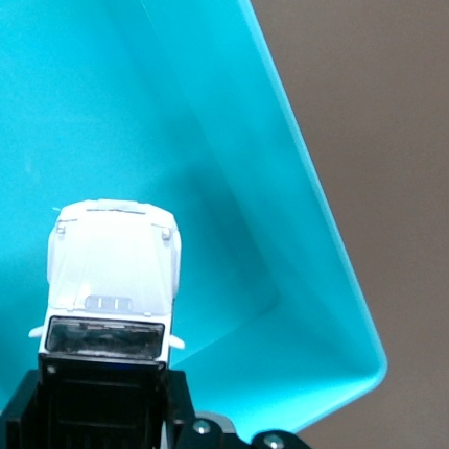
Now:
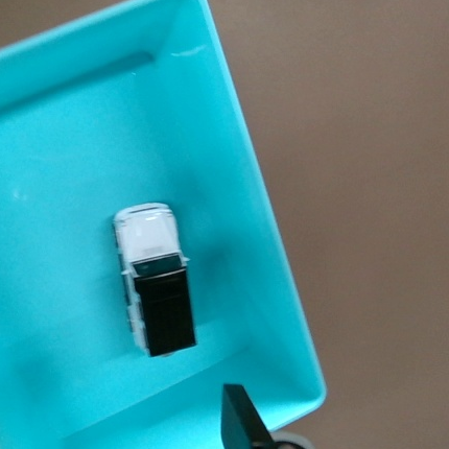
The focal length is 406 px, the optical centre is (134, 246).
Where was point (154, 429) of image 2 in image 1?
hidden
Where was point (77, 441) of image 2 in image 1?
hidden
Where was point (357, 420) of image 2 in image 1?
[428, 382]
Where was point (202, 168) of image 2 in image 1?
[191, 68]
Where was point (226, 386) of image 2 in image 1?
on the gripper
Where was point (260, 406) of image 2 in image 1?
[299, 383]
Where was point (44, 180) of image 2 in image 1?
out of view
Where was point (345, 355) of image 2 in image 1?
[409, 304]
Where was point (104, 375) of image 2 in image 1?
hidden
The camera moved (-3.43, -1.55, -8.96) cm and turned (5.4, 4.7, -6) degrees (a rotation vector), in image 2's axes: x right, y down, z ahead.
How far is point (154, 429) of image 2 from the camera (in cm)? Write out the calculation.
Same point in image 1: hidden, so can't triangulate
Depth ~ 36.2 cm
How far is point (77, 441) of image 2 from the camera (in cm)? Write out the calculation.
Same point in image 1: hidden, so can't triangulate
Depth ~ 38.3 cm
